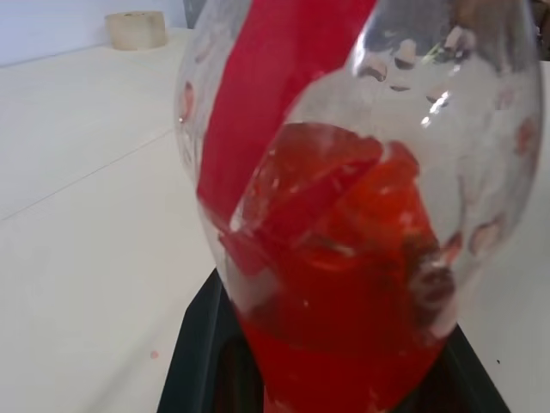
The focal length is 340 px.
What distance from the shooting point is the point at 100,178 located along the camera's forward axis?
249 millimetres

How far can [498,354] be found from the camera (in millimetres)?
141

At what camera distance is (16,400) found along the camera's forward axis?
0.410ft

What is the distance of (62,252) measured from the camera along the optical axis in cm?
18.6

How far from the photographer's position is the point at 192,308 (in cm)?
6.6

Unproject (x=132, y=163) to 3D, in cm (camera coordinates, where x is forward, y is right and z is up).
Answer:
(26.6, -11.2, 3.6)

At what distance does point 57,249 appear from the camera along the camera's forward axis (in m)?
0.19

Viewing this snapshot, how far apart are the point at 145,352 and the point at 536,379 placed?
0.16m

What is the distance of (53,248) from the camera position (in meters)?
0.19

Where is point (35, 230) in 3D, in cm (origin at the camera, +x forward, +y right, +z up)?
(20.2, -14.4, -1.3)

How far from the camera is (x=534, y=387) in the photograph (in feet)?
0.43

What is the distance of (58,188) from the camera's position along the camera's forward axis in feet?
0.78

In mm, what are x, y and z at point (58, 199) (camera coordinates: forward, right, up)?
(228, -147, 7)
